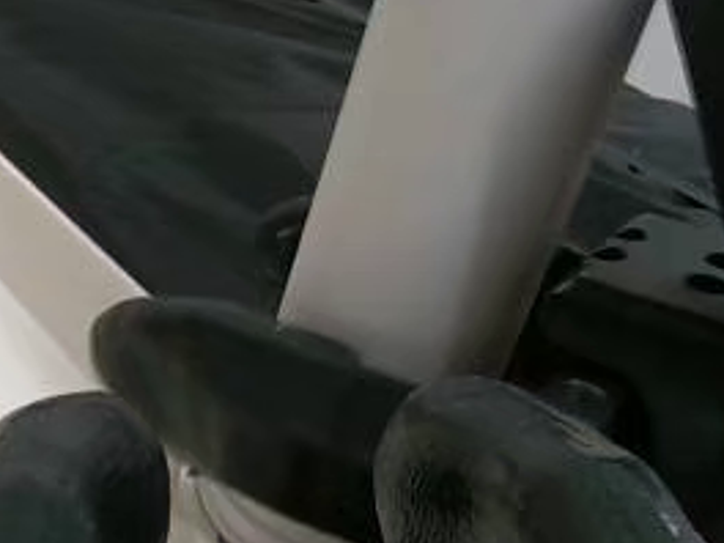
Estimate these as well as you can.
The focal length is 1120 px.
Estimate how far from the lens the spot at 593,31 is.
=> Around 5.8 inches
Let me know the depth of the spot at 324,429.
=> Around 5.9 inches
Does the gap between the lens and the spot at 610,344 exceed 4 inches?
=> Yep
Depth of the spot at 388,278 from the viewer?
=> Around 6.2 inches
